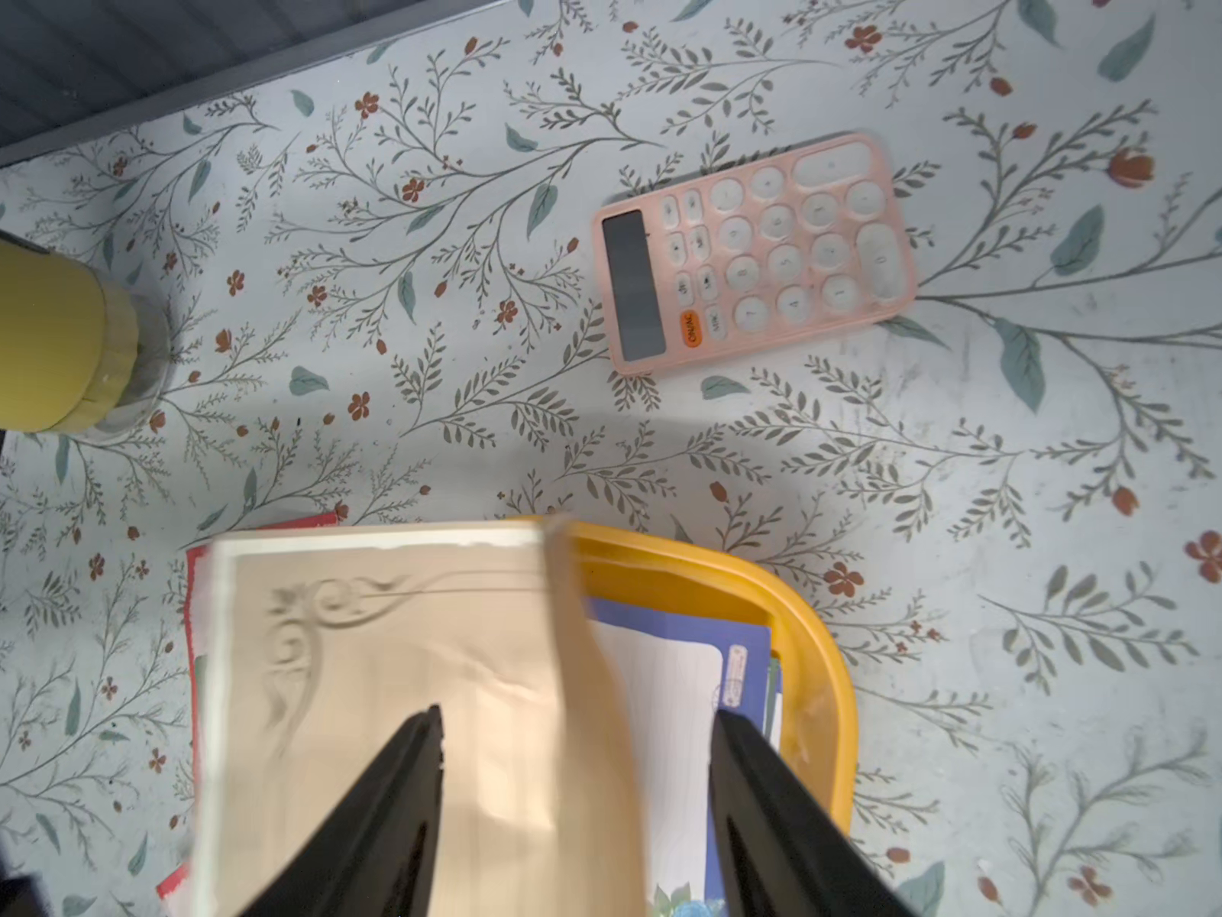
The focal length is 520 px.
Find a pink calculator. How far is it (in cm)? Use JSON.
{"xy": [751, 254], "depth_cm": 24.9}
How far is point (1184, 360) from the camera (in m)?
0.208
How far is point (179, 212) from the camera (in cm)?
39.0
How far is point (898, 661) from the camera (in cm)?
22.3
